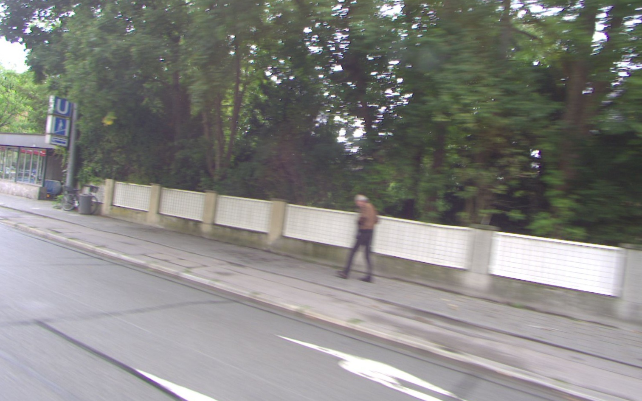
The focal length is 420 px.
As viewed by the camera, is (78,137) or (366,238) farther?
(78,137)

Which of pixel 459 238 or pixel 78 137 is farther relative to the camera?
pixel 78 137

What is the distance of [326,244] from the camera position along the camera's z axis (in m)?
11.2

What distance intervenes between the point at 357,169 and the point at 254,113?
8797mm

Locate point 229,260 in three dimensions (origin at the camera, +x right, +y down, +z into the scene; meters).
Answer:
(-2.19, 1.39, 10.03)

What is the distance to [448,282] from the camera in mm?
9377

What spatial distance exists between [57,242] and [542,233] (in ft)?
37.4

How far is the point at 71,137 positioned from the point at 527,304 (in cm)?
1775

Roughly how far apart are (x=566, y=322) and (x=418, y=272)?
10.3 ft

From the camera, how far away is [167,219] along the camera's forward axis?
14.6m

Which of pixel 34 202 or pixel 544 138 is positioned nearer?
pixel 544 138

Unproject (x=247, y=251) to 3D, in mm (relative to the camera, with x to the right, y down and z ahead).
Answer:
(-2080, 1385, 11774)

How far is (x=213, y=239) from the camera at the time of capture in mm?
13281

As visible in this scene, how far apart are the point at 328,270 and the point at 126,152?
33.6 ft

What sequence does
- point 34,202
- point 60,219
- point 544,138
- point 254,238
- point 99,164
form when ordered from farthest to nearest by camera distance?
point 34,202 > point 99,164 > point 60,219 > point 254,238 > point 544,138

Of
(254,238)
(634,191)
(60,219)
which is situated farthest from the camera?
(60,219)

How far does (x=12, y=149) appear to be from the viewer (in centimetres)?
2228

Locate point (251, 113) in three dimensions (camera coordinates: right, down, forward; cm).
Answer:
(-292, -347, 1768)

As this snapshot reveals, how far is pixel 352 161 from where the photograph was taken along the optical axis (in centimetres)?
1130

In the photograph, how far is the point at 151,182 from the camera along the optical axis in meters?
15.5

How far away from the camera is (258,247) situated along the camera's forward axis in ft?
40.5

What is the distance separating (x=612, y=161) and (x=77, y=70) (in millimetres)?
11358

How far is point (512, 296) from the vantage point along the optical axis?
8695 millimetres
